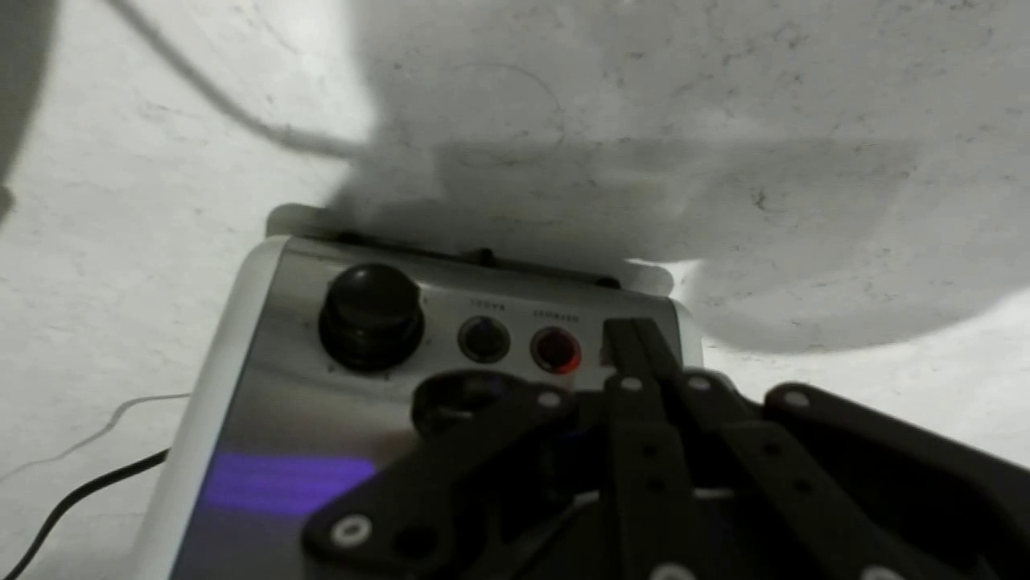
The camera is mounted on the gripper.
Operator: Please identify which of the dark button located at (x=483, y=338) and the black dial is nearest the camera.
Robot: the black dial
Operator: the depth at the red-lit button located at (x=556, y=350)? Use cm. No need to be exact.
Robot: 19 centimetres
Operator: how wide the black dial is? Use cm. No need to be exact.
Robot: 3 centimetres
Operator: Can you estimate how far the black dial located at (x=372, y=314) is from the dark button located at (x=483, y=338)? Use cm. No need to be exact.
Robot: 4 centimetres
